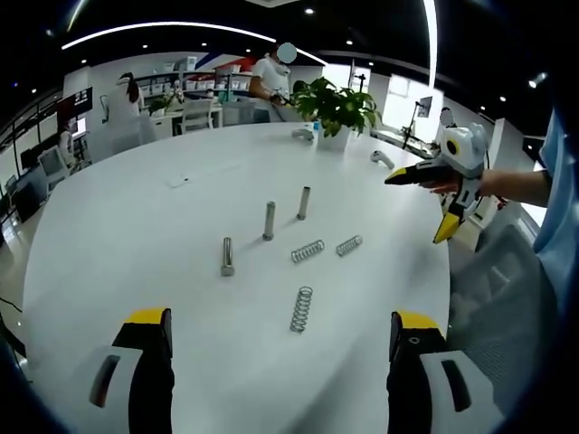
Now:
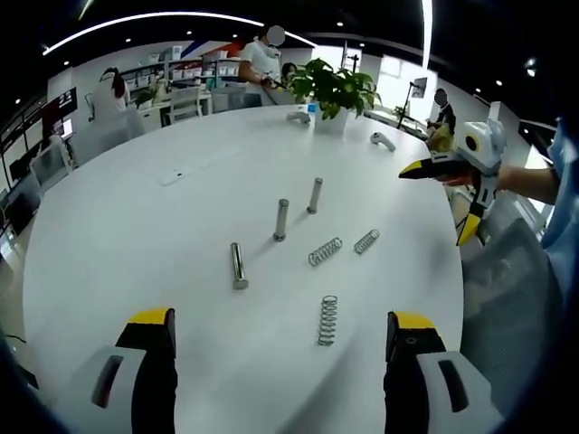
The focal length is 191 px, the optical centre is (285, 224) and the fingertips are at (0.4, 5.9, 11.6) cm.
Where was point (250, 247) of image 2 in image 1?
[240, 243]
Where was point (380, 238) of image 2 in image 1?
[363, 244]
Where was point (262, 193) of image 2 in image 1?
[258, 200]
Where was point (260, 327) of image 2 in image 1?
[240, 310]
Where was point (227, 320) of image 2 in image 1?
[212, 301]
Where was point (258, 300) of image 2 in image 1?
[242, 288]
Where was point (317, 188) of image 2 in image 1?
[306, 195]
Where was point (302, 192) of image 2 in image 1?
[295, 201]
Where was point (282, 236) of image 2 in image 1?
[270, 236]
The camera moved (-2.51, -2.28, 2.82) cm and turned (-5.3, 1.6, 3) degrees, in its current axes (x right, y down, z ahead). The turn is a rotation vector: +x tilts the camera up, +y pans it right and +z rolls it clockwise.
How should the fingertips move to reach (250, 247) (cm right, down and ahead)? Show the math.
Same point in image 1: (240, 243)
Lens distortion: small
Without the rotation = (240, 243) rotated by (5.3, -1.6, -3) degrees = (235, 228)
Disparity in y = 228 - 247 = -19 px
Pixels from centre = 228 - 224 = 4 px
Depth = (focal length * move down - pixels from centre * move ahead) / disparity = (191 * (-2.28) - 4 * 2.82) / (-19) = (-435.48 - 11.28) / (-19) = -446.76 / (-19) = 23.5 cm
Right of the camera = (x - centre x) * depth / focal length = (250 - 285) * 23.5 / 191 = -4.3 cm
Down from the camera = (y - centre y) * depth / focal length = (247 - 224) * 23.5 / 191 = 2.8 cm
From the fingertips = (right, down, depth) - fingertips = (-4.3, 2.8, 23.5) - (0.4, 5.9, 11.6) = (-4.7, -3.1, 11.9) cm
Would closing now pinch that exact spot? no
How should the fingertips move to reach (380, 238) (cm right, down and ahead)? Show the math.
Same point in image 1: (363, 244)
Lens distortion: too large to triangulate
Depth by eye ~ 27.3 cm
Right of the camera ~ 15.0 cm
Down from the camera ~ 2.1 cm
From the fingertips = (right, down, depth) - fingertips = (15.0, 2.1, 27.3) - (0.4, 5.9, 11.6) = (14.6, -3.8, 15.7) cm
Would closing now pinch that exact spot? no
